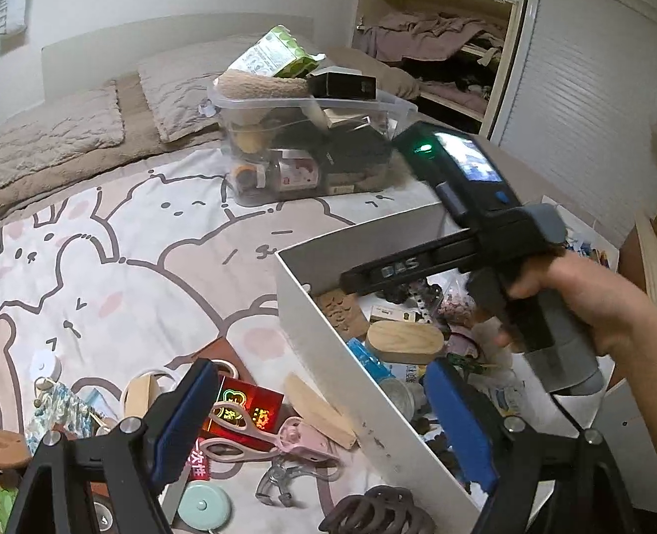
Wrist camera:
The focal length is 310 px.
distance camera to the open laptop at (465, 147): Not in frame
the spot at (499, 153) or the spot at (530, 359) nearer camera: The spot at (530, 359)
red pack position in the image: (267, 400)
